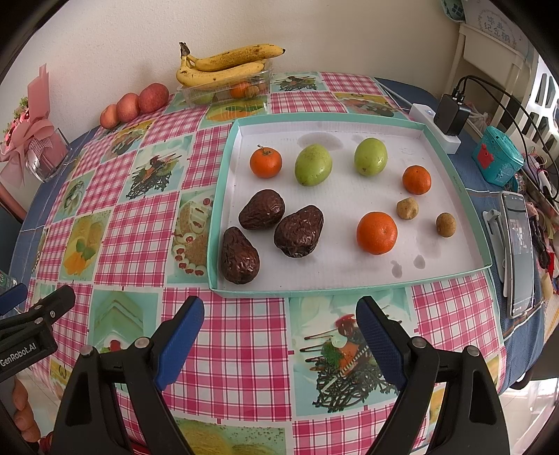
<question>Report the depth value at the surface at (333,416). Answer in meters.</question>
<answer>0.126 m</answer>
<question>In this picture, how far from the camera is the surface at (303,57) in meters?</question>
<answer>0.367 m</answer>
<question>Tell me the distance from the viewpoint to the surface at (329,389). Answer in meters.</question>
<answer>0.139 m</answer>
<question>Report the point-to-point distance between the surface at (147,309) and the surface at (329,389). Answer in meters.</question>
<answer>0.186 m</answer>
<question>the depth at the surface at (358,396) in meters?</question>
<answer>0.133 m</answer>
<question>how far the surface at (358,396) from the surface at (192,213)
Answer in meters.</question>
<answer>0.247 m</answer>
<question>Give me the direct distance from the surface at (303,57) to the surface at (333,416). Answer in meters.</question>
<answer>0.622 m</answer>
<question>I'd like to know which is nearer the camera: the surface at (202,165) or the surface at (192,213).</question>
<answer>the surface at (192,213)</answer>
